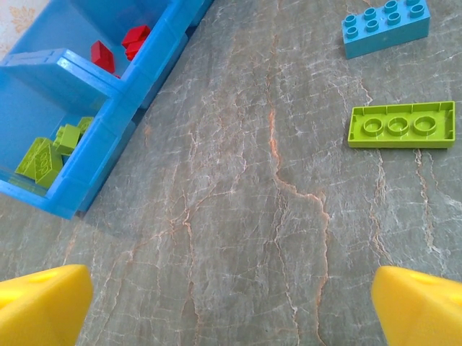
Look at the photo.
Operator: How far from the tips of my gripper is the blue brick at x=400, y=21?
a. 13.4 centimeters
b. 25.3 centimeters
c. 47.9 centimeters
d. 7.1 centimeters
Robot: b.
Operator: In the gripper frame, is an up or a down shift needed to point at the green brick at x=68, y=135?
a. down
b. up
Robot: a.
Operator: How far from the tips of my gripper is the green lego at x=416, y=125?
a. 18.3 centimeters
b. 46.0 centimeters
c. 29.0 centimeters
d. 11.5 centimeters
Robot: a.
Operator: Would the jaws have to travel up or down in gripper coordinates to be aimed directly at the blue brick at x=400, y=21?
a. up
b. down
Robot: a.
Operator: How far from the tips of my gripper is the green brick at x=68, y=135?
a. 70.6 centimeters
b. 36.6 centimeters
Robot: b.
